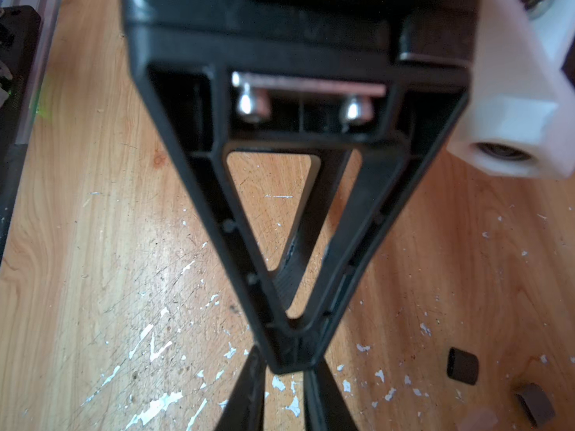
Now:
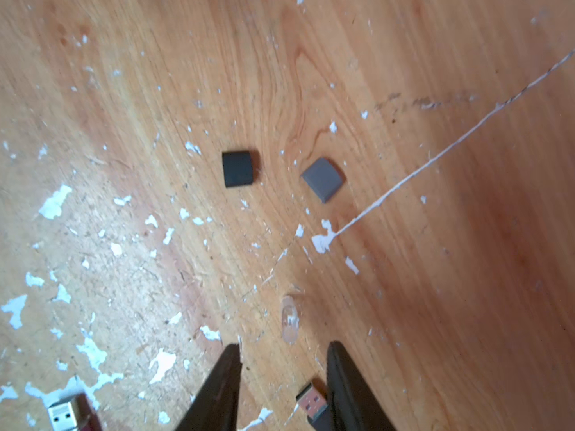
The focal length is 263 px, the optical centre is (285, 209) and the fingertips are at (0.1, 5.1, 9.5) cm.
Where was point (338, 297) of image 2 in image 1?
out of view
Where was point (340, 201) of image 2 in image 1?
[547, 430]
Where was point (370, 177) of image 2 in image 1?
out of view
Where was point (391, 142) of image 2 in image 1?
out of view
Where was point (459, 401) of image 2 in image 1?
out of view
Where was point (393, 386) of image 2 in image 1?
out of view
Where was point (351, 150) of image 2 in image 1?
[559, 386]
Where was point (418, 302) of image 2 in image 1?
out of view
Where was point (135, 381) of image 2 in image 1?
out of view
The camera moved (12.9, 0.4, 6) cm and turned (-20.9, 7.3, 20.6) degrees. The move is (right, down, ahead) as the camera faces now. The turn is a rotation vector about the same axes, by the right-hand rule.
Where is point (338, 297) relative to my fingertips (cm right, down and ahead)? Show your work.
In image 1: out of view, so can't triangulate
Estimated depth ≈ 14.7 cm
Right of the camera ≈ 3.0 cm
Down from the camera ≈ 4.6 cm
Offset = (right, down, depth) - fingertips = (3.0, 4.6, 14.7) - (0.1, 5.1, 9.5) = (2.9, -0.5, 5.2) cm
Would closing now pinch that exact spot? no
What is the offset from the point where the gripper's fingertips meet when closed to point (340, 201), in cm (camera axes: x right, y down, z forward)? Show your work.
In image 1: (547, 430)
Lens distortion: small
Without the rotation = (547, 430) rotated by (20.9, -7.3, -20.6) degrees = (490, 218)
Parallax in x = 490 - 340 = 150 px
Pixels from centre = 490 - 285 = 205 px
Depth = (focal length * move right - pixels from centre * move ahead) / parallax = (263 * 12.9 - 205 * 6) / 150 = (3392.7 - 1230) / 150 = 2162.7 / 150 = 14.4 cm
Right of the camera = (x - centre x) * depth / focal length = (340 - 285) * 14.4 / 263 = 3.0 cm
Down from the camera = (y - centre y) * depth / focal length = (201 - 209) * 14.4 / 263 = -0.4 cm
Offset = (right, down, depth) - fingertips = (3.0, -0.4, 14.4) - (0.1, 5.1, 9.5) = (2.9, -5.5, 4.9) cm
Would closing now pinch that exact spot? no
